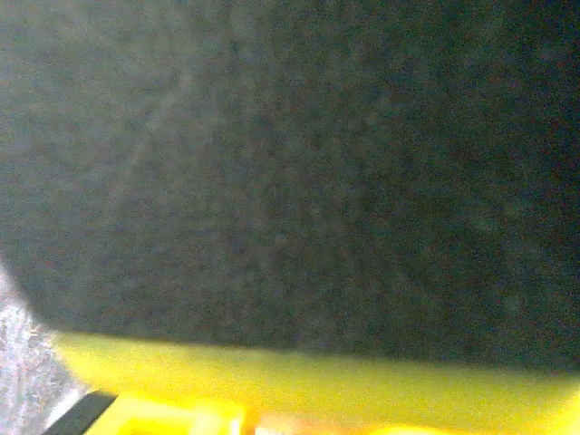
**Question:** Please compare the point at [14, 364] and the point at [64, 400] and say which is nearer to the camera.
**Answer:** The point at [64, 400].

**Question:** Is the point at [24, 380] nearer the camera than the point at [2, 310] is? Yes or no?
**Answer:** Yes.

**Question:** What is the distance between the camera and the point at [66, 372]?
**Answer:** About 24.1 centimeters.

